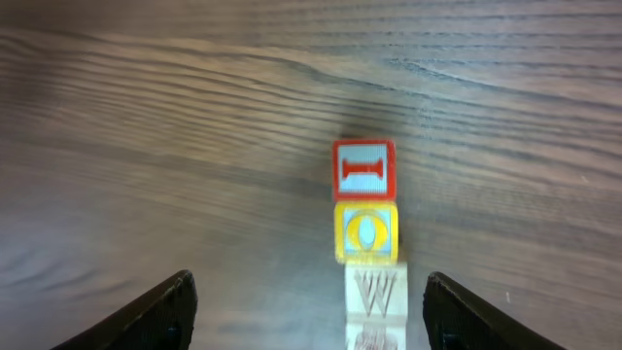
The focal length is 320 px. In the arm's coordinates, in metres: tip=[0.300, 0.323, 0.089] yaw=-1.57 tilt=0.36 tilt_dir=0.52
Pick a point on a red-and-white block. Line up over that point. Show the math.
Red-and-white block: at (363, 157)
Spot straight below the gripper: (332, 229)
Gap right in the picture: about 0.015 m
Gap up in the picture: about 0.037 m
Picture right, in the arm's axes = (cos(yaw), sin(yaw)) = (cos(-1.57), sin(-1.57)) = (0.001, -1.000)
Picture up, in the arm's axes = (-sin(yaw), cos(yaw)) = (1.000, 0.001)
Move = gap right * picture right + gap up * picture up = 0.015 * (0.001, -1.000) + 0.037 * (1.000, 0.001) = (0.037, -0.015) m
Goal = tip + move = (0.300, 0.323) + (0.037, -0.015) = (0.337, 0.308) m
Distance to move = sqrt(0.037^2 + (-0.015)^2) = 0.040 m
Lined up before the move (within 0.02 m)? 0.040 >= 0.02, so no
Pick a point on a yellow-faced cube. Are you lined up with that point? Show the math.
Yellow-faced cube: at (365, 219)
Spot straight below the gripper: (332, 229)
Gap right in the picture: about 0.016 m
Gap up in the picture: about 0.006 m
Picture right, in the arm's axes = (cos(yaw), sin(yaw)) = (cos(-1.57), sin(-1.57)) = (0.001, -1.000)
Picture up, in the arm's axes = (-sin(yaw), cos(yaw)) = (1.000, 0.001)
Move = gap right * picture right + gap up * picture up = 0.016 * (0.001, -1.000) + 0.006 * (1.000, 0.001) = (0.006, -0.016) m
Goal = tip + move = (0.300, 0.323) + (0.006, -0.016) = (0.306, 0.307) m
Distance to move = sqrt(0.006^2 + (-0.016)^2) = 0.017 m
Lined up (within 0.02 m)? 0.017 < 0.02, so yes
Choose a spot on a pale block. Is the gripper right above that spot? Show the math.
Pale block: at (376, 282)
Spot straight below the gripper: (332, 229)
Gap right in the picture: about 0.023 m
Gap up in the picture: about -0.026 m
Picture right, in the arm's axes = (cos(yaw), sin(yaw)) = (cos(-1.57), sin(-1.57)) = (0.001, -1.000)
Picture up, in the arm's axes = (-sin(yaw), cos(yaw)) = (1.000, 0.001)
Move = gap right * picture right + gap up * picture up = 0.023 * (0.001, -1.000) + (-0.026) * (1.000, 0.001) = (-0.026, -0.023) m
Goal = tip + move = (0.300, 0.323) + (-0.026, -0.023) = (0.274, 0.300) m
Distance to move = sqrt((-0.026)^2 + (-0.023)^2) = 0.035 m
Lined up (within 0.02 m)? 0.035 >= 0.02, so no
